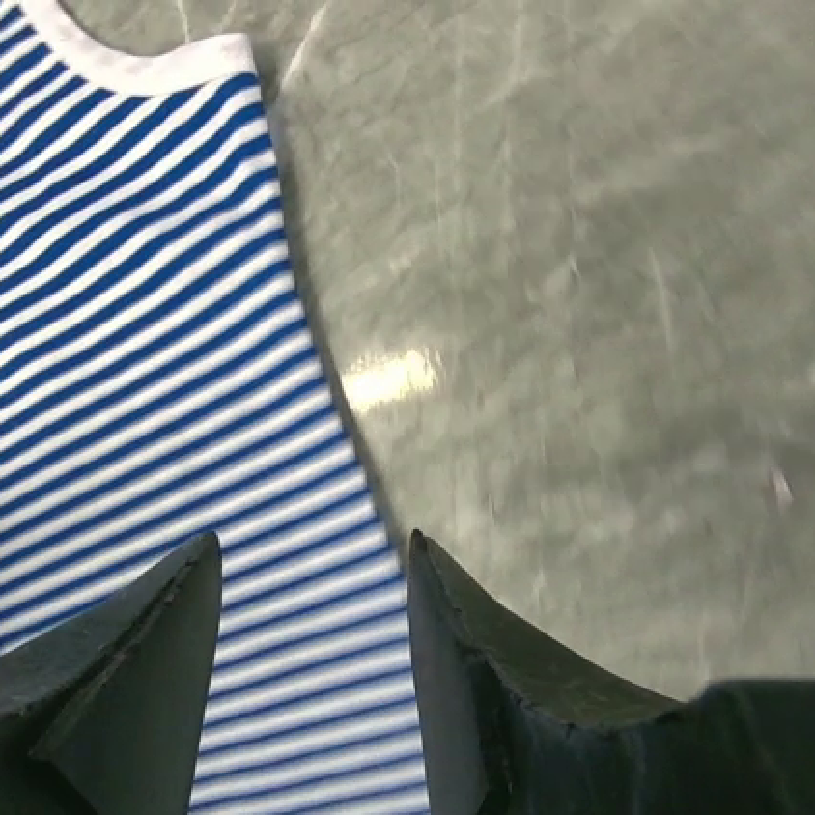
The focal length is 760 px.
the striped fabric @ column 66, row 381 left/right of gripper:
left
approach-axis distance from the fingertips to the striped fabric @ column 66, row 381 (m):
0.123
